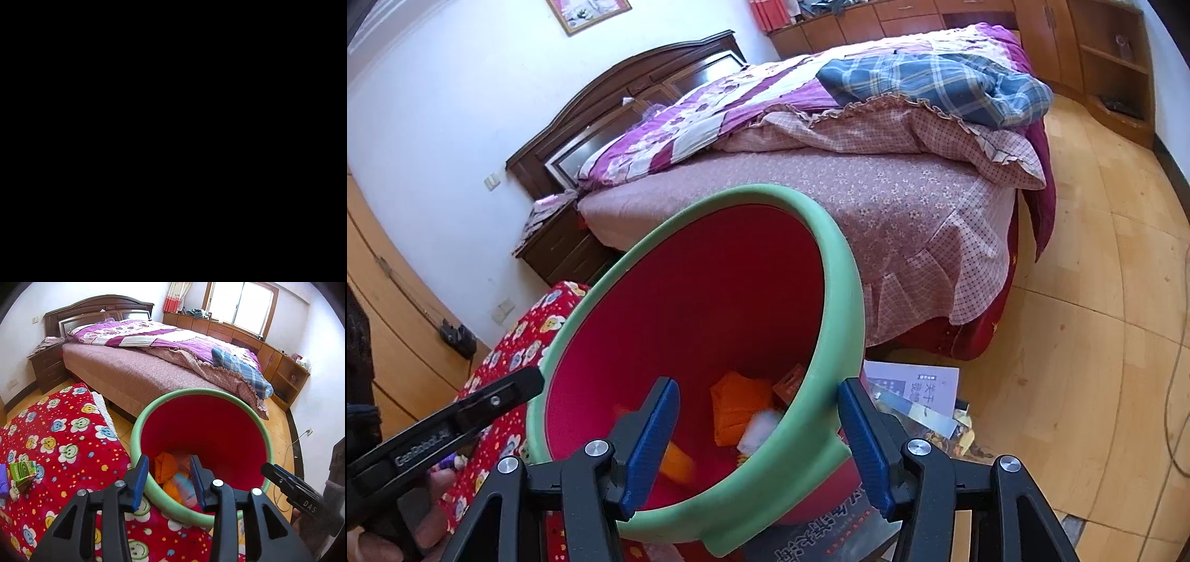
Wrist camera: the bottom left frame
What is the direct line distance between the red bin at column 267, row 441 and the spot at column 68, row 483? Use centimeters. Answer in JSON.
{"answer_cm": 32.6}
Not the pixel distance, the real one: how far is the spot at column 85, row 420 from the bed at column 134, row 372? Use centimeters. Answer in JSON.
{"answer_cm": 47.6}
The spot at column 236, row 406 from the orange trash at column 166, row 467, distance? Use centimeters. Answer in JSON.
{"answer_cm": 23.2}
